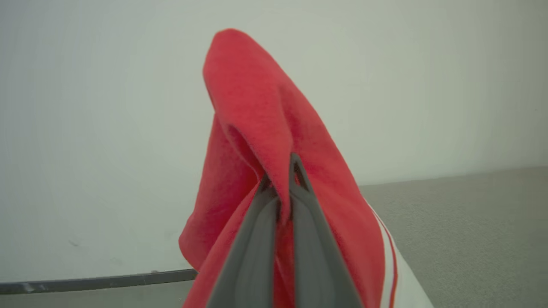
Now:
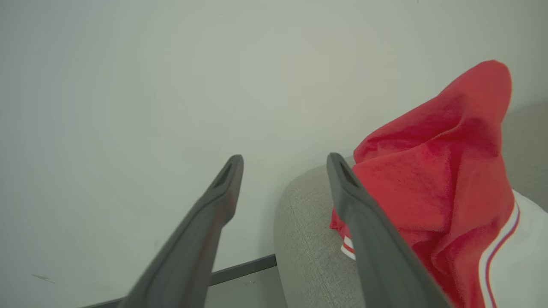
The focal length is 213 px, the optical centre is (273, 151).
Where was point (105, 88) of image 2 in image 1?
[168, 120]
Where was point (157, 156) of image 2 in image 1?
[188, 168]
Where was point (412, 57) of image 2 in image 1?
[377, 128]
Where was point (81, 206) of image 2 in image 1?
[125, 195]
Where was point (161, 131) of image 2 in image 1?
[196, 152]
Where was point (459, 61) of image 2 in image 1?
[415, 134]
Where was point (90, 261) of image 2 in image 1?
[115, 240]
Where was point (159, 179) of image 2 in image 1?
[185, 185]
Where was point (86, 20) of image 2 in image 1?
[168, 79]
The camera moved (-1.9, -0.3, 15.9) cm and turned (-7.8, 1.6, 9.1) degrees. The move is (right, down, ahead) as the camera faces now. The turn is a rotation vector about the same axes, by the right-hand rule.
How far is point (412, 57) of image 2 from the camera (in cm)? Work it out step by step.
In image 1: (377, 128)
Lens distortion: small
Without the rotation = (377, 128) rotated by (7.8, -1.6, -9.1) degrees = (365, 82)
Parallax in x = 365 − 412 = -47 px
Pixels from centre = 365 − 273 = 92 px
Depth = (focal length × move right − pixels from centre × move ahead) / parallax = (213 × (-1.9) − 92 × 15.9) / (-47) = (-404.7 − 1462.8) / (-47) = -1867.5 / (-47) = 39.7 cm
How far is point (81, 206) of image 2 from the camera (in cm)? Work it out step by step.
In image 1: (125, 195)
Lens distortion: too large to triangulate
Estimated depth ≈ 39.5 cm
